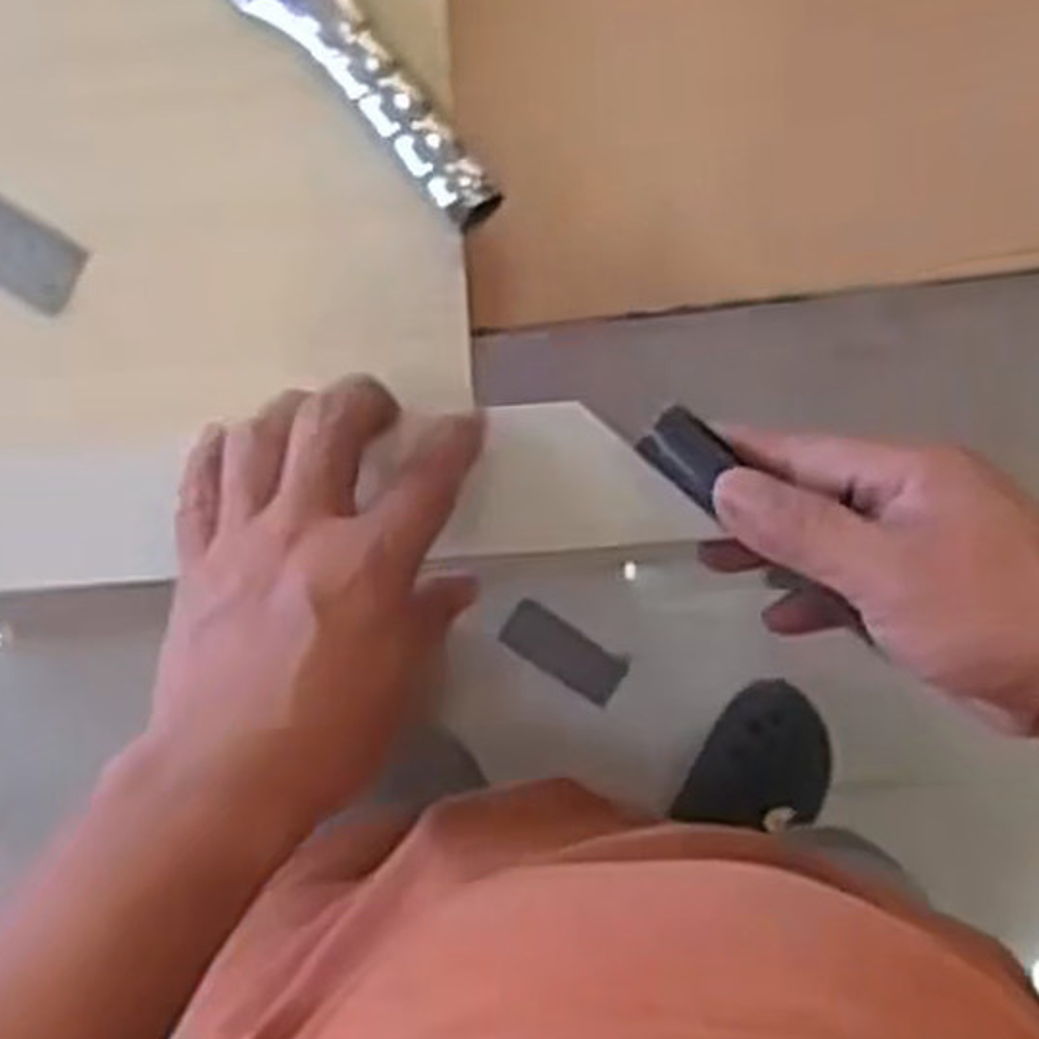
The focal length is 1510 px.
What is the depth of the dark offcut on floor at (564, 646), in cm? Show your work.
Endpoints: (506, 616), (620, 687)
True span ≈ 11.5 cm
Span in pixels = √((620 − 506)² + (687 − 616)²) = 134 px
Distance from the camera = focal length × true span ÷ span in pixels = 1510 × 11.5 ÷ 134 = 129.6 cm
